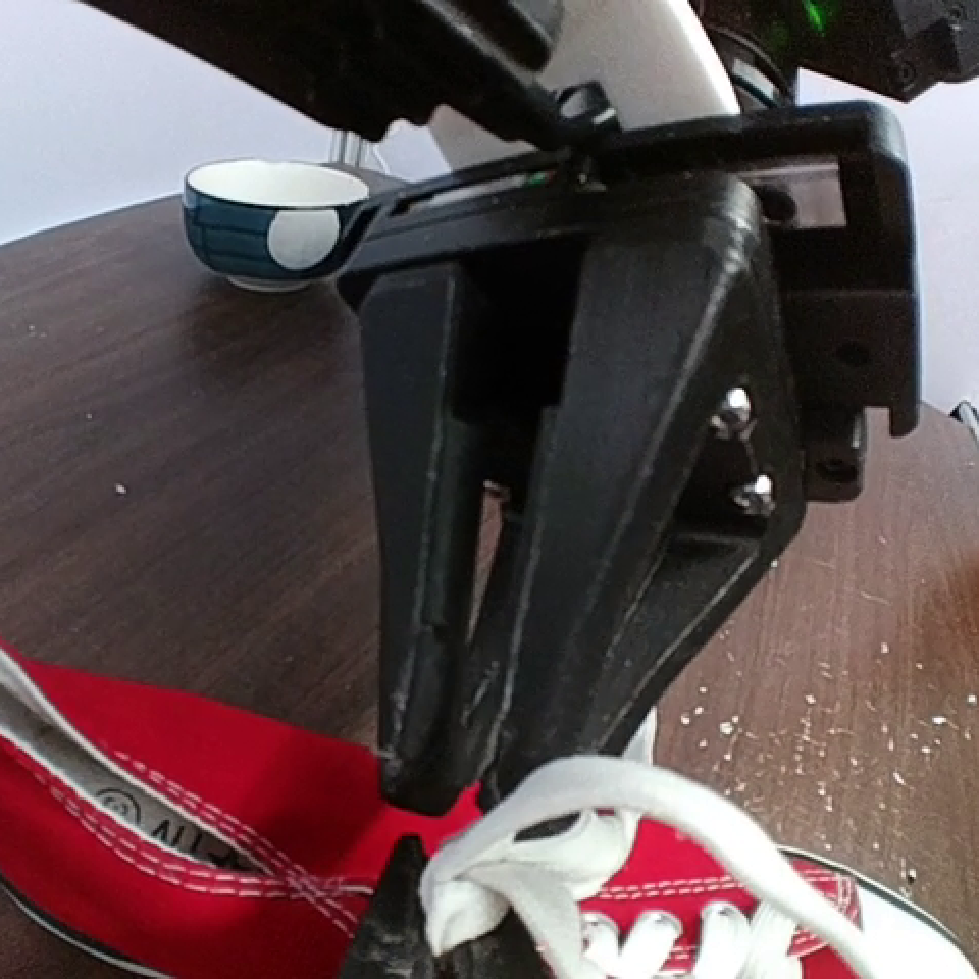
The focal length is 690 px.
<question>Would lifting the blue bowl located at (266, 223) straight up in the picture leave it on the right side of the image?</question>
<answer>no</answer>
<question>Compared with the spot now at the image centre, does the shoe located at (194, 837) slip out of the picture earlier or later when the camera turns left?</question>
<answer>later</answer>
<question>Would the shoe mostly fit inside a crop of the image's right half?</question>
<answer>no</answer>
